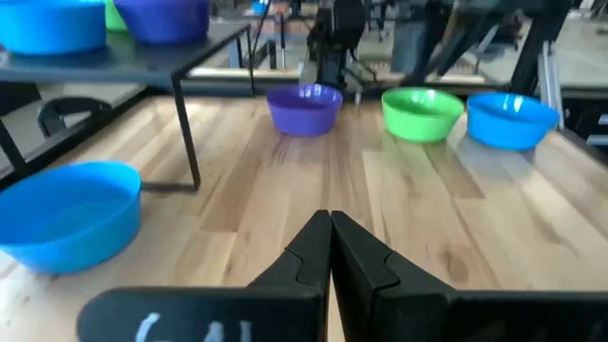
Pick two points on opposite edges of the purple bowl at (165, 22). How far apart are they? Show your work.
Actual span ≈ 9.7 cm
Edges: (125, 22), (208, 22)
Span in the image = 208 - 125 = 83 px
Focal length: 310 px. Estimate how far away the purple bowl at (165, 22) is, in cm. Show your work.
Depth = focal length * actual span / span in the image = 310 * 9.7 / 83 = 36.2 cm
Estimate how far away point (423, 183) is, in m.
0.365
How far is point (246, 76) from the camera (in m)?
0.651
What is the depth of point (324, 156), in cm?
41.8
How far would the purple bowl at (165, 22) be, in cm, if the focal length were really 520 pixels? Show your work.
Depth = focal length * actual span / span in the image = 520 * 9.7 / 83 = 60.8 cm
